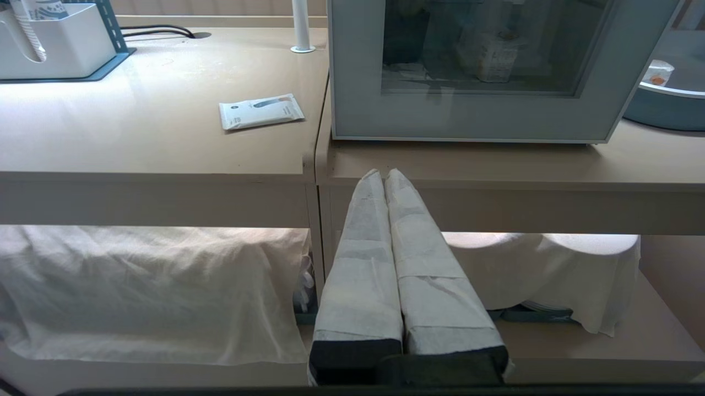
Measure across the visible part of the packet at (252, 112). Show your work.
True size ≈ 12.2 cm
Opposite edges: (220, 117), (299, 106)
Size in the image = √((299 − 220)² + (117 − 106)²) = 80 px
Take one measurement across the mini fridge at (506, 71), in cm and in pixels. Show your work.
True size ≈ 37.0 cm
Opposite edges: (330, 71), (644, 71)
Size in the image = 644 − 330 = 314 px
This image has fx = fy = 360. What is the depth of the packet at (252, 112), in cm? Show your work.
Depth = focal length × true size ÷ size in the image = 360 × 12.2 ÷ 80 = 54.9 cm
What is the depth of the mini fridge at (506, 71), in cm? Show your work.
Depth = focal length × true size ÷ size in the image = 360 × 37.0 ÷ 314 = 42.4 cm
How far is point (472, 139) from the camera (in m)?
0.490
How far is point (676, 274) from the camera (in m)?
0.862
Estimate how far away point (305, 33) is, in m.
0.795
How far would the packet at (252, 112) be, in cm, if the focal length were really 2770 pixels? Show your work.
Depth = focal length × true size ÷ size in the image = 2770 × 12.2 ÷ 80 = 422.4 cm
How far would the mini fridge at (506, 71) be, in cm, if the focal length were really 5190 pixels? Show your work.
Depth = focal length × true size ÷ size in the image = 5190 × 37.0 ÷ 314 = 611.6 cm
